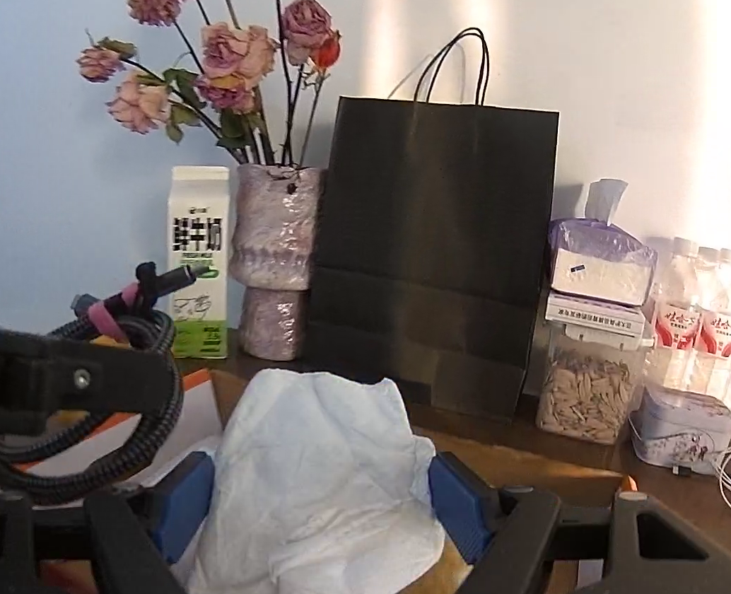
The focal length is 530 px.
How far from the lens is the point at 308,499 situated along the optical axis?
0.131 metres

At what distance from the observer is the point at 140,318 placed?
0.630 ft

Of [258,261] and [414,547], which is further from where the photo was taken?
[258,261]

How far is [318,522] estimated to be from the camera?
12.4 centimetres

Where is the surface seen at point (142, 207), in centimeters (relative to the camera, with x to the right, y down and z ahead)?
(-38.1, -16.0, 84.2)

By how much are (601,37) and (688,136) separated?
0.520ft

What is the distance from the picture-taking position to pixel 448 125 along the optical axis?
0.542 metres

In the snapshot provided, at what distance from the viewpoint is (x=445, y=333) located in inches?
22.23

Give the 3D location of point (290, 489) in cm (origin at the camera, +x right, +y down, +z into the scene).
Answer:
(-2.0, 5.2, 13.4)

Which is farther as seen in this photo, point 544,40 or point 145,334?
point 544,40

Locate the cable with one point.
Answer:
(88, 451)

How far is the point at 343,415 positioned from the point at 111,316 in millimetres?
103

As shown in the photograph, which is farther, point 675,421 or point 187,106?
point 187,106

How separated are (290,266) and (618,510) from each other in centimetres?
56.4

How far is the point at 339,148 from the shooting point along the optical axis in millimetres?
584

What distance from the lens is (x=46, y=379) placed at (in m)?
0.093

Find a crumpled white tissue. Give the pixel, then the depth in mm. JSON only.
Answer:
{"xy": [322, 486], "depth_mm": 137}

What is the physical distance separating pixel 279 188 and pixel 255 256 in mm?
87

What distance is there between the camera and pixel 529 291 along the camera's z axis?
1.693 ft
